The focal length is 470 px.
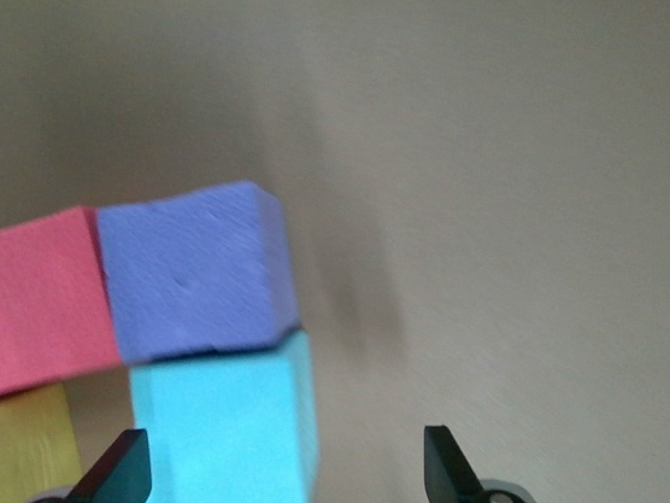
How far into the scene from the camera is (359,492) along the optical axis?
218mm

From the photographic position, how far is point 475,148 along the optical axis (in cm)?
22.0

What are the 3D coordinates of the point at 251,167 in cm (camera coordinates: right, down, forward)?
(-4.0, -4.0, 22.4)

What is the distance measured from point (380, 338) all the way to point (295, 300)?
43mm

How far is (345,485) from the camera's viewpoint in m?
0.218

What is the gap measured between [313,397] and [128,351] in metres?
0.093

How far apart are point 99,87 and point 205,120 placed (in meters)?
0.057

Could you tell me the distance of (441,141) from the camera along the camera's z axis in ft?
0.724

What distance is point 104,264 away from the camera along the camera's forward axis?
0.163 m

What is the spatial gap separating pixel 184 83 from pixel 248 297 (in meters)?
0.126

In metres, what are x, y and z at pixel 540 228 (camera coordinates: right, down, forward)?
(0.094, -0.010, 0.217)

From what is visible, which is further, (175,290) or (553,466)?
(553,466)

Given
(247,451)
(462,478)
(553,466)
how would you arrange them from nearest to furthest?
(462,478), (247,451), (553,466)

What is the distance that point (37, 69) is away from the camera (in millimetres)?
231

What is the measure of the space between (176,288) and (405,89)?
0.139 metres

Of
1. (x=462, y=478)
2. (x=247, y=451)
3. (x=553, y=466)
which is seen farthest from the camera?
(x=553, y=466)

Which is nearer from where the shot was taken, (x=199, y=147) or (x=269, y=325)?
(x=269, y=325)

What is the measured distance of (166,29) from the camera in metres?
0.228

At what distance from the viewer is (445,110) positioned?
22.1cm

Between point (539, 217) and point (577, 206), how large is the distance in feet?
0.059

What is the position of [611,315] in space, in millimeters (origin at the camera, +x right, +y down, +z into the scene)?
(126, 29, 215)

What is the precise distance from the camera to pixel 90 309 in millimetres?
161

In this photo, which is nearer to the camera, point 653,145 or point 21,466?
point 21,466
